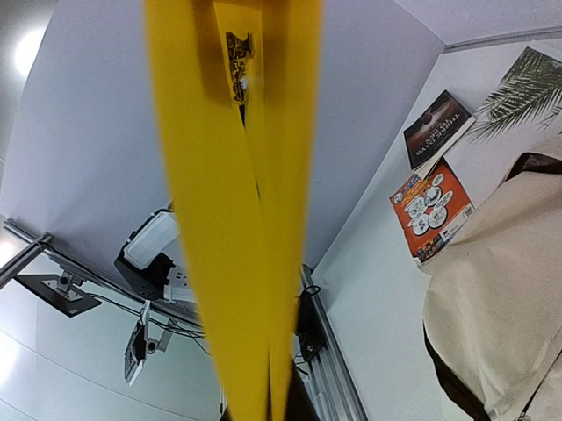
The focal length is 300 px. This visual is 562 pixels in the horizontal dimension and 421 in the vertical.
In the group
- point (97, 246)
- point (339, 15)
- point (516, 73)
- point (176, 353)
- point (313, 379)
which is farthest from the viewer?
point (176, 353)

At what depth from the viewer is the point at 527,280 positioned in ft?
0.715

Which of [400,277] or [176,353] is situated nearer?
[400,277]

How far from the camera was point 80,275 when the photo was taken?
77.3cm

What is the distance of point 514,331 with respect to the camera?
209 millimetres

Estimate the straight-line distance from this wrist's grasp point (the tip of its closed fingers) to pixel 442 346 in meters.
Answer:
0.284

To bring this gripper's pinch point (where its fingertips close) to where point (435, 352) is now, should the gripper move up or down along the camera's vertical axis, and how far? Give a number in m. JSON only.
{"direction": "down", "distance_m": 0.109}

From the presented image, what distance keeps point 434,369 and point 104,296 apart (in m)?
0.926

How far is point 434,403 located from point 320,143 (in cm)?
60.4

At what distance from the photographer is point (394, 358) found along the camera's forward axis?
1.340 ft

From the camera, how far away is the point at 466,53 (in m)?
0.537

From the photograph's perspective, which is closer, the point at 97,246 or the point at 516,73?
the point at 516,73

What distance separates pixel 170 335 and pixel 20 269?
0.510m

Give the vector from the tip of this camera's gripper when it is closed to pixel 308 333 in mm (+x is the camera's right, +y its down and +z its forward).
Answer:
(73, 222, 538)

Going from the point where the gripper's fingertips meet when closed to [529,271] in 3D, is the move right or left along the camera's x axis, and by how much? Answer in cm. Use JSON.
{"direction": "right", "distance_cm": 24.7}

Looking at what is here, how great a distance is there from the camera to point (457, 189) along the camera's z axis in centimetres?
41.9

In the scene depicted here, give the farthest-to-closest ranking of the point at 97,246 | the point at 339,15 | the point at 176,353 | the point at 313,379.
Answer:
the point at 176,353, the point at 97,246, the point at 339,15, the point at 313,379

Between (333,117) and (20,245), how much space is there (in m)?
1.002

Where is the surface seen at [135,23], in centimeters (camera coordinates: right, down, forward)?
(-33.4, -45.2, 58.0)

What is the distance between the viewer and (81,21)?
0.554 metres

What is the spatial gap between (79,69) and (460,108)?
0.858 metres

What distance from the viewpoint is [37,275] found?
2.214 ft

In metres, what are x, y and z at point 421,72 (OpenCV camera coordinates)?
(0.390, -0.370, 0.685)

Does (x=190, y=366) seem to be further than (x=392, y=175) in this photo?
Yes

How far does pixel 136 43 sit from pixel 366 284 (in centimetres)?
75.1

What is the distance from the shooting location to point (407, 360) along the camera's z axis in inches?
15.05

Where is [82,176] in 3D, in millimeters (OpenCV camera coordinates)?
(-508, -91, 690)
